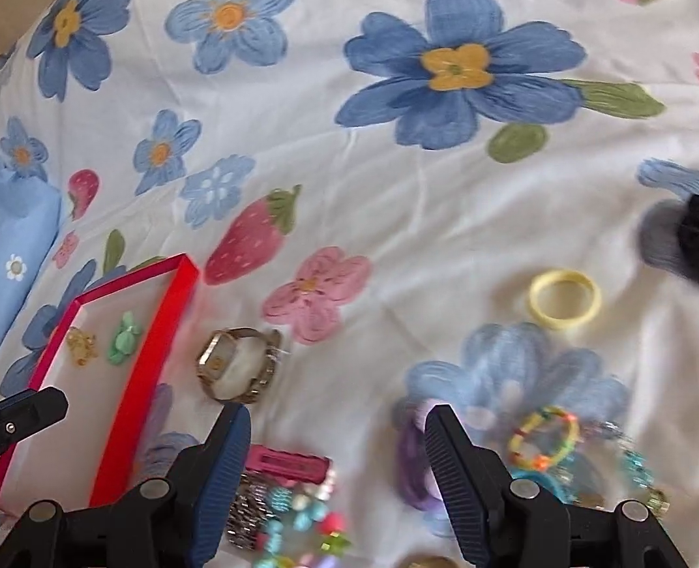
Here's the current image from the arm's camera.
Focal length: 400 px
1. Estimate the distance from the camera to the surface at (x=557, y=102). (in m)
0.301 m
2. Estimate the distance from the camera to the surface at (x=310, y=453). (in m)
0.194 m
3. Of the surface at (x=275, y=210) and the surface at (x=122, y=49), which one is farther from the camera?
the surface at (x=122, y=49)
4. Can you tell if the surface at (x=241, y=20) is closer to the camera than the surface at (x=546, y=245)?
no
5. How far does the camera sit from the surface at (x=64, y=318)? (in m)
0.414 m
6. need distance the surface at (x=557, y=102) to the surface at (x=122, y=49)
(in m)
0.561 m
